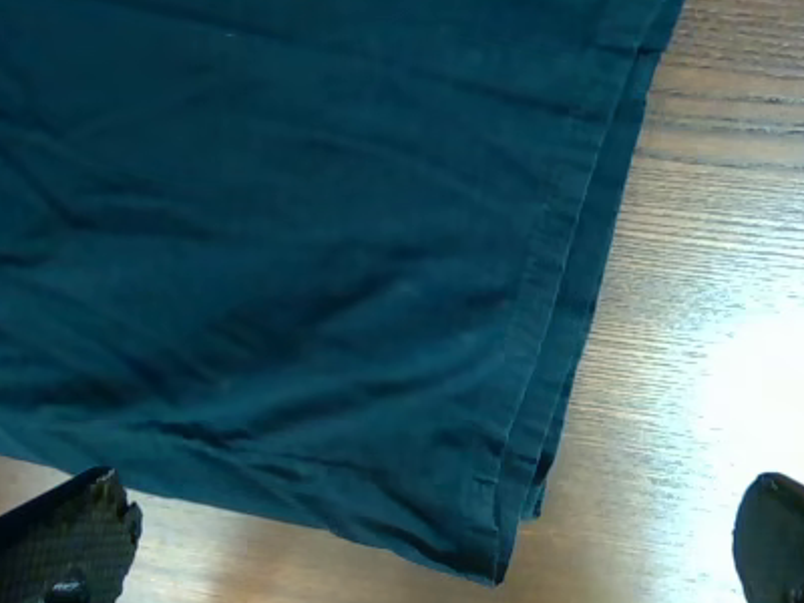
Q: sideways and vertical correction to aim the gripper at the navy garment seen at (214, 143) (inches)? No need to be exact.
A: 3 inches left, 1 inch up.
Q: What's the distance to the navy garment from the camera position (inches)? No need to be exact.
A: 9 inches.
